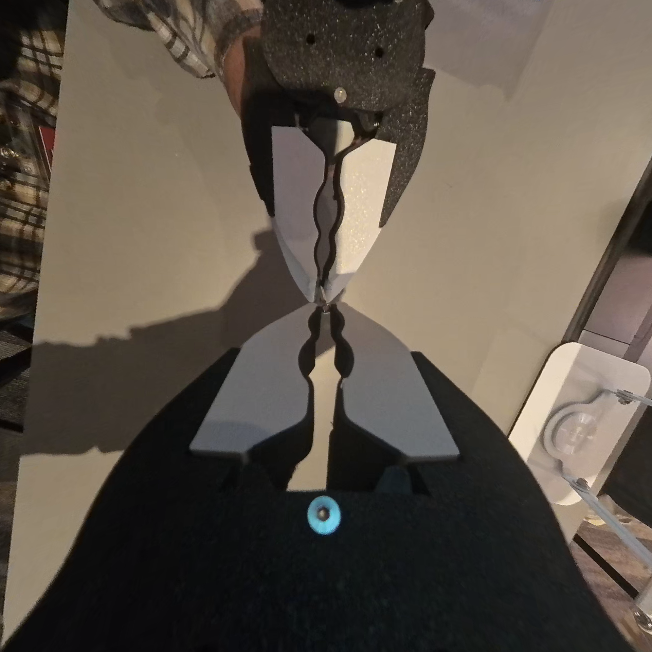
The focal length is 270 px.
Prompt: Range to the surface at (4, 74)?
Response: 25.8 centimeters

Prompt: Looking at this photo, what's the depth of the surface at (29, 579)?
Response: 33.6 centimeters

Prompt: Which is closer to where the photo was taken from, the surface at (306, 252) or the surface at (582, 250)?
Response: The surface at (306, 252)

